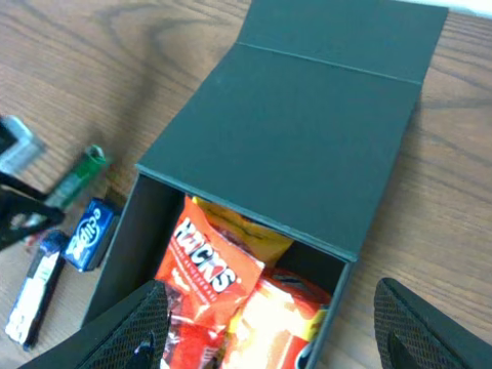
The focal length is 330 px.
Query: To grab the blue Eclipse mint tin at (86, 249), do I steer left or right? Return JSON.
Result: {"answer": "left"}
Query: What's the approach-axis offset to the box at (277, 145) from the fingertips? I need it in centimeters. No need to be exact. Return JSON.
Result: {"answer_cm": 20}
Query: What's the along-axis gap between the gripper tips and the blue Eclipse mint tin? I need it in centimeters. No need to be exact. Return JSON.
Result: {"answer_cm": 23}
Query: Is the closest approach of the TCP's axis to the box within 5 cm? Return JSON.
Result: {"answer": true}
